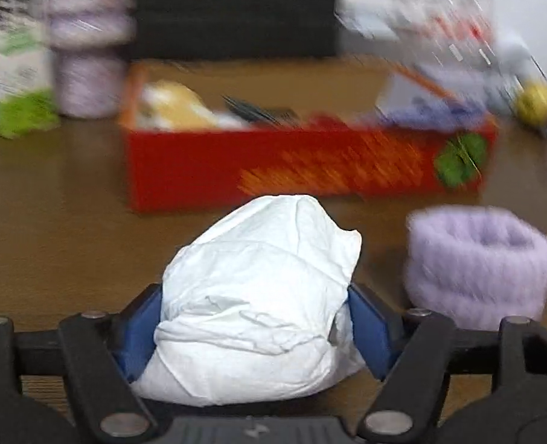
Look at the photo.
depth to the surface at [340, 396]:
0.207 meters.
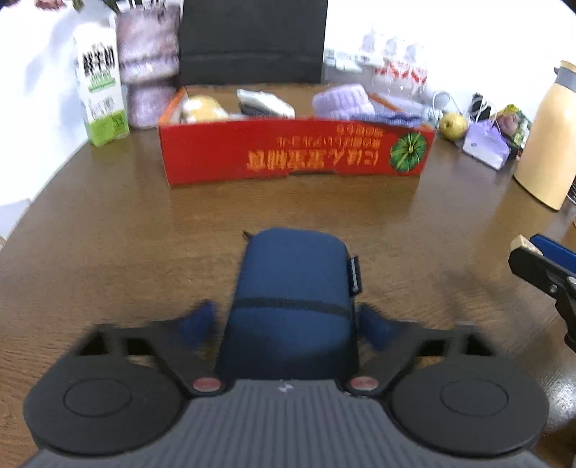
depth to the surface at [171, 134]:
0.225 meters.
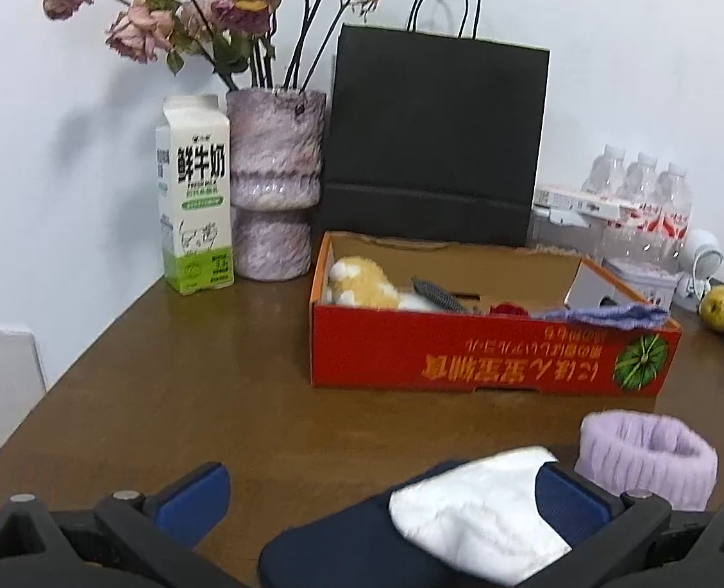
depth to the surface at [412, 76]:
0.521 meters.
